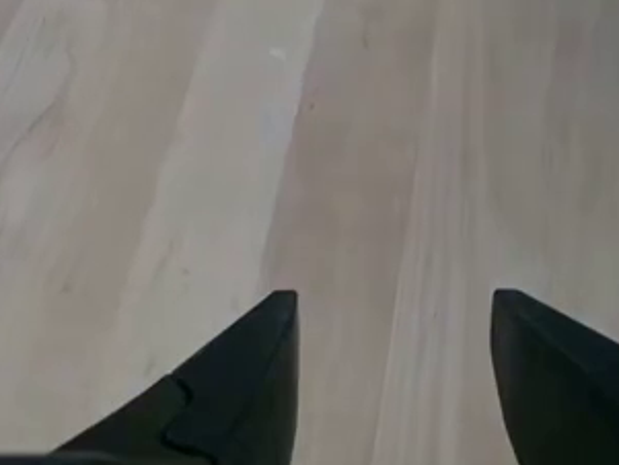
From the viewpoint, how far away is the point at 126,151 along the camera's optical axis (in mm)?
260

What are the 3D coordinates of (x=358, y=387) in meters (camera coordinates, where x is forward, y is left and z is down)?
(0.211, -0.016, 0.048)

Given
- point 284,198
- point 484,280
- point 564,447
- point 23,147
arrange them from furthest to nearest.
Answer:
point 23,147 > point 284,198 > point 484,280 > point 564,447

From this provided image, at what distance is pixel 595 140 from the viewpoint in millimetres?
231

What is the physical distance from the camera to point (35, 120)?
273 millimetres

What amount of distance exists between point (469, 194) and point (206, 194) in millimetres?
95

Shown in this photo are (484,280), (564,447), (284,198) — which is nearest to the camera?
(564,447)

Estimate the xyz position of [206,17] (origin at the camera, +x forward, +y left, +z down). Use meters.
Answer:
(0.282, 0.044, -0.092)

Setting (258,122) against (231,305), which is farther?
(258,122)

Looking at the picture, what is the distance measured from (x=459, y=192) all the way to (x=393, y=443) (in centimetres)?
8.7

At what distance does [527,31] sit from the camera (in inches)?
9.98

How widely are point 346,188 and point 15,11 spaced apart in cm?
18.0

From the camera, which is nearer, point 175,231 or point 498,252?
point 498,252

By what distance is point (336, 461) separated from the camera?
203mm

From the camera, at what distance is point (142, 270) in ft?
0.78

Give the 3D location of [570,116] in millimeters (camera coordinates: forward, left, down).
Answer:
(236, -95, -42)

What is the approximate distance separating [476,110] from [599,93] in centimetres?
4.5

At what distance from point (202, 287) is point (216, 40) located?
0.355 ft

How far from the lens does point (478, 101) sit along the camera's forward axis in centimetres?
24.5

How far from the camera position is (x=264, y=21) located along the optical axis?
10.87 inches

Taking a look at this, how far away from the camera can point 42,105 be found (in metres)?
0.28

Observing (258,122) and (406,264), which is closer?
(406,264)

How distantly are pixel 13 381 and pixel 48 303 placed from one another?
28 millimetres
